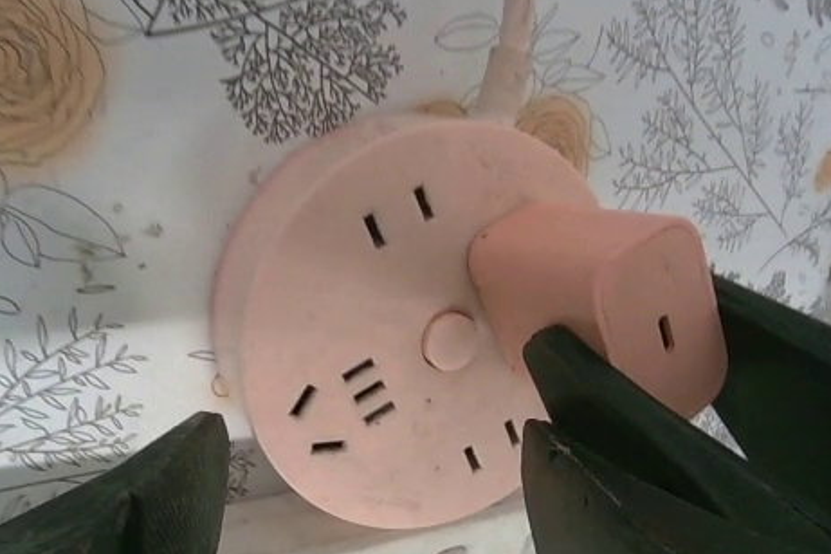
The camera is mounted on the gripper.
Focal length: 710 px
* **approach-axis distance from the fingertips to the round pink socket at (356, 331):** 2.1cm
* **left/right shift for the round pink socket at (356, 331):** 0.4cm to the left
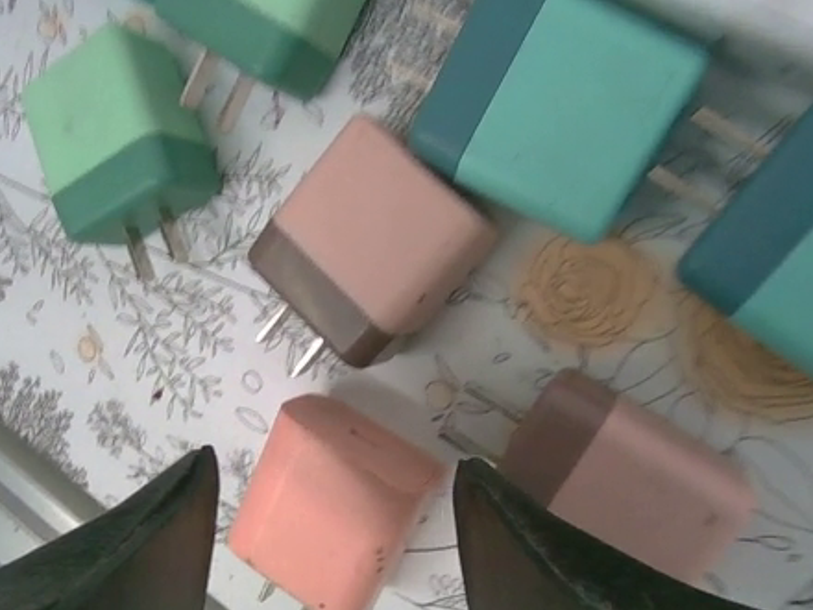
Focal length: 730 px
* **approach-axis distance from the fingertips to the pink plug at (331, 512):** 0.6cm
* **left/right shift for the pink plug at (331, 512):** 0.1cm to the left
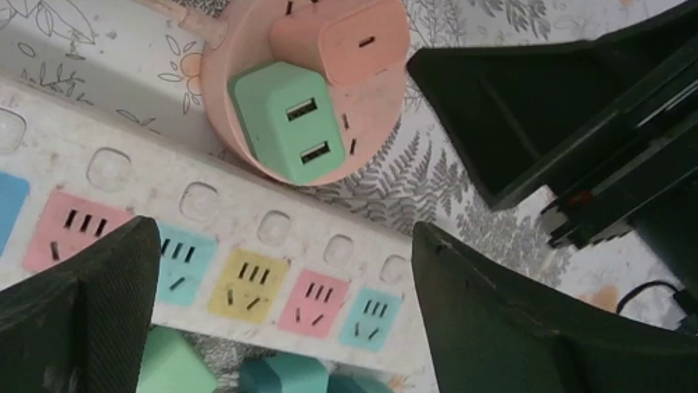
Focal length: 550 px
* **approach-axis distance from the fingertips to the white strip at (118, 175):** 5.4cm
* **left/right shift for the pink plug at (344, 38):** 2.3cm to the right
